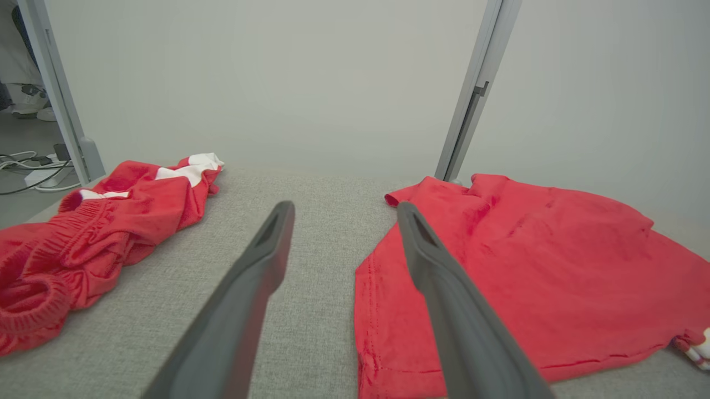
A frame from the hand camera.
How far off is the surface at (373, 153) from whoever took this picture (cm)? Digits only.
73.0

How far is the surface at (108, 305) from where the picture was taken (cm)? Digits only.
20.0

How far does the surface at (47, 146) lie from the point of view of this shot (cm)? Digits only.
114.7

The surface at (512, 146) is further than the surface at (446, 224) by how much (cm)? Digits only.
40.2

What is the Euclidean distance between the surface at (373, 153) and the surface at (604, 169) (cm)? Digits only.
63.4

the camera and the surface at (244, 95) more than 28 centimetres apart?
Yes

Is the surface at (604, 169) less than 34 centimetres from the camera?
No

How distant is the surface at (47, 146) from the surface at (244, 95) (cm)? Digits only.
119.7

